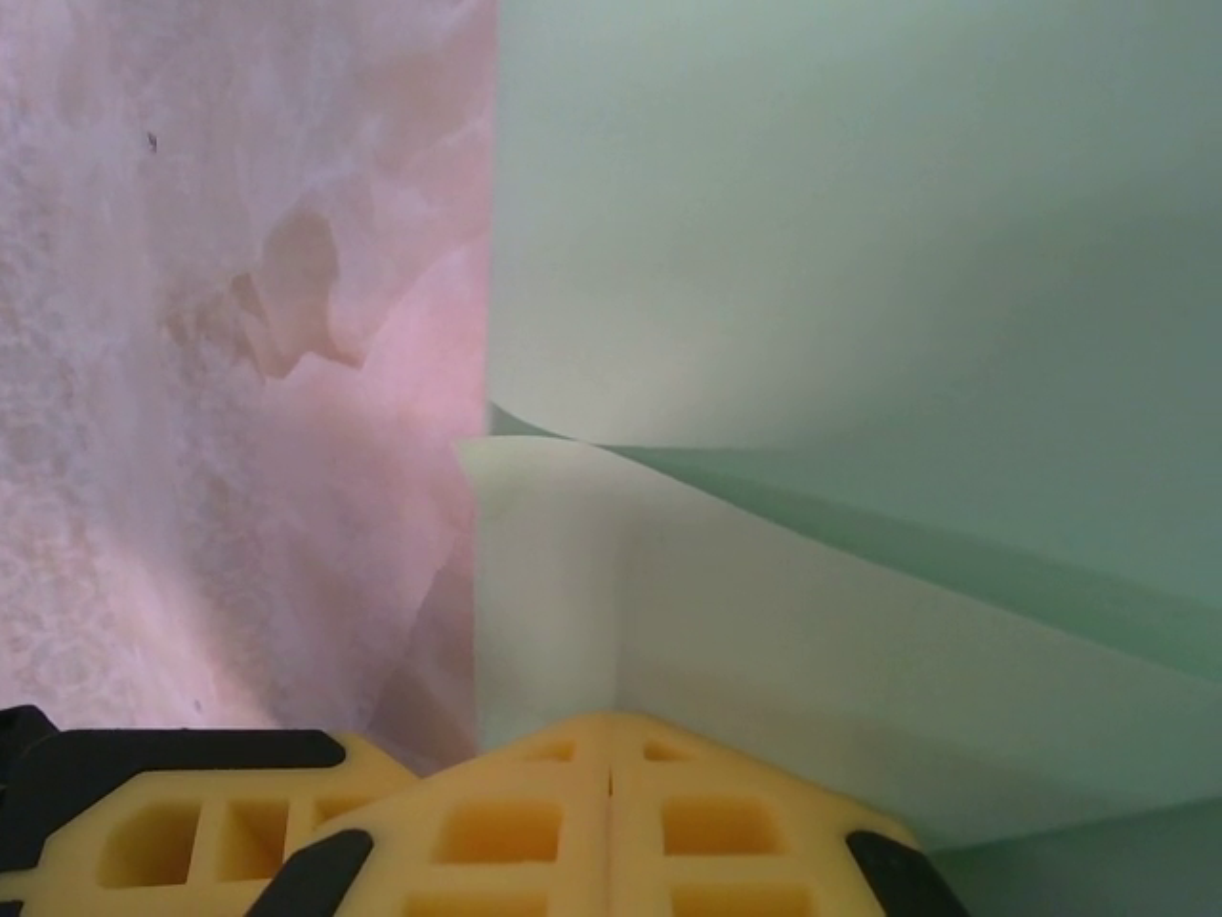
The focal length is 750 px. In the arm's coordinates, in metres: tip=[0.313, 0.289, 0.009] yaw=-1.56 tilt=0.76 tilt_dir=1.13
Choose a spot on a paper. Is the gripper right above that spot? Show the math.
Paper: at (860, 285)
Where the gripper would land: (623, 746)
Offset right in the image ≈ 0.030 m
Offset up in the image ≈ 0.054 m
Image right, in the arm's axes = (cos(yaw), sin(yaw)) = (cos(-1.56), sin(-1.56)) = (0.011, -1.000)
Image up, in the arm's axes = (-sin(yaw), cos(yaw)) = (1.000, 0.011)
Move = offset right × image right + offset up × image up = 0.030 × (0.011, -1.000) + 0.054 × (1.000, 0.011) = (0.054, -0.029) m
Goal = tip + move = (0.313, 0.289) + (0.054, -0.029) = (0.367, 0.260) m
Length of the move = √(0.054² + (-0.029)²) = 0.061 m
Lined up (within 0.02 m)? 0.061 ≥ 0.02, so no
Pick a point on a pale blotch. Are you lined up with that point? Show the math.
Pale blotch: at (285, 306)
Where the gripper would land: (623, 746)
Offset right in the image ≈ -0.074 m
Offset up in the image ≈ 0.057 m
Image right, in the arm's axes = (cos(yaw), sin(yaw)) = (cos(-1.56), sin(-1.56)) = (0.011, -1.000)
Image up, in the arm's axes = (-sin(yaw), cos(yaw)) = (1.000, 0.011)
Move = offset right × image right + offset up × image up = -0.074 × (0.011, -1.000) + 0.057 × (1.000, 0.011) = (0.056, 0.075) m
Goal = tip + move = (0.313, 0.289) + (0.056, 0.075) = (0.369, 0.364) m
Length of the move = √(0.056² + 0.075²) = 0.094 m
Lined up (within 0.02 m)? 0.094 ≥ 0.02, so no
